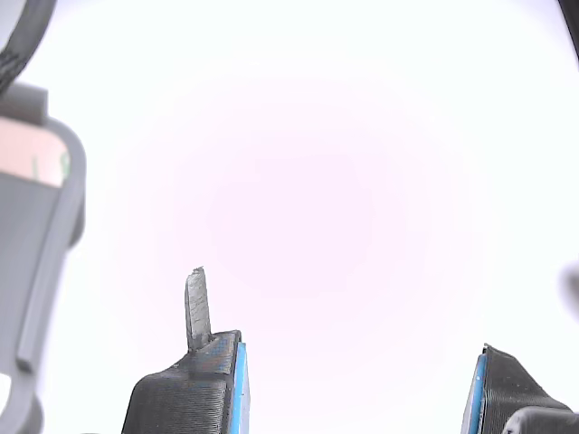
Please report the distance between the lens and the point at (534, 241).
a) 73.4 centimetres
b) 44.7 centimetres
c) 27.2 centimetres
b) 44.7 centimetres
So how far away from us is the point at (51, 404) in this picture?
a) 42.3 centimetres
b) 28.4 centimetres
b) 28.4 centimetres
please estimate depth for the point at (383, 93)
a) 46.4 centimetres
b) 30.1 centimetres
a) 46.4 centimetres
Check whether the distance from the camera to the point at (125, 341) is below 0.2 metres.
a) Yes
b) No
b) No
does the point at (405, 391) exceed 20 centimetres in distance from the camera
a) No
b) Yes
b) Yes
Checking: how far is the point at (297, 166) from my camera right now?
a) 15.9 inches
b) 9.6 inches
a) 15.9 inches
